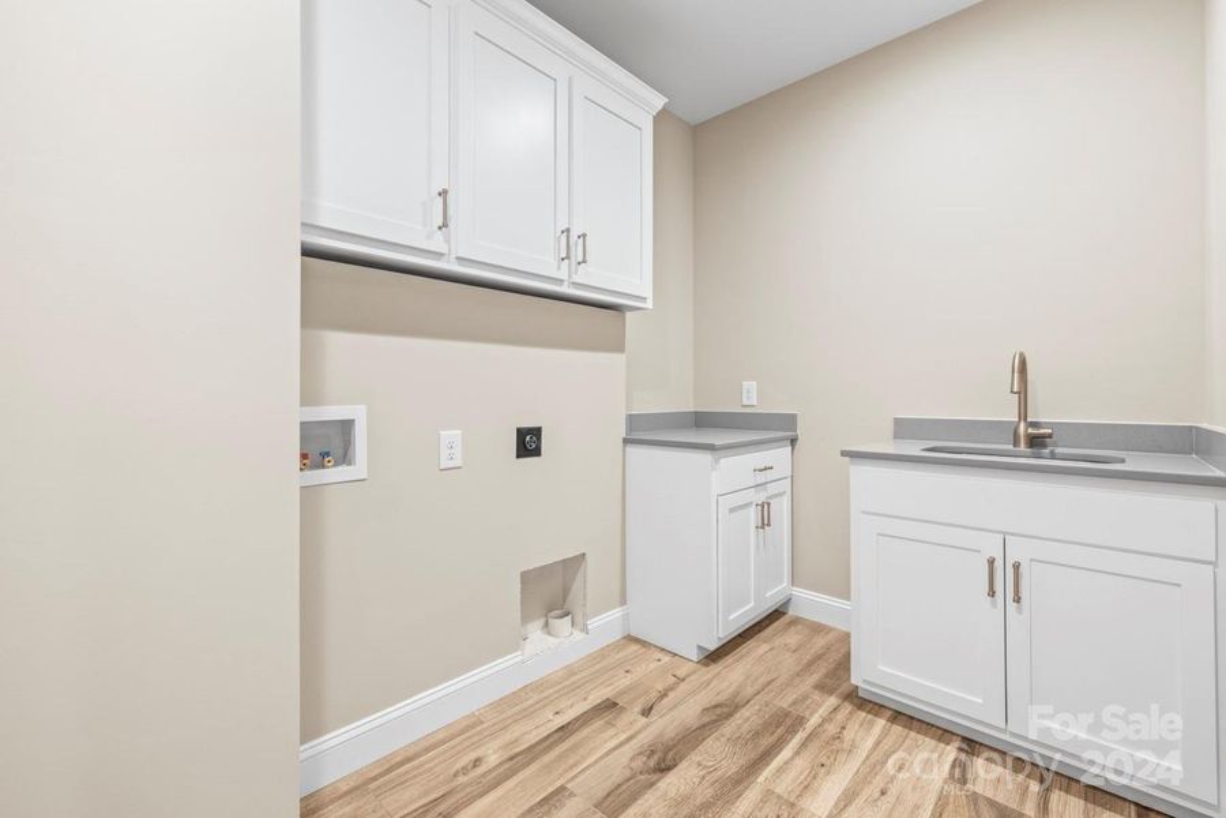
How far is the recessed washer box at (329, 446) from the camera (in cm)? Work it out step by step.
Opposite edges: (333, 406), (333, 484)
Real size ≈ 22.1 cm
Size in the image = 484 - 406 = 78 px
Focal length ≈ 540 px
Distance from the camera = focal length × real size / size in the image = 540 × 22.1 / 78 = 153.0 cm
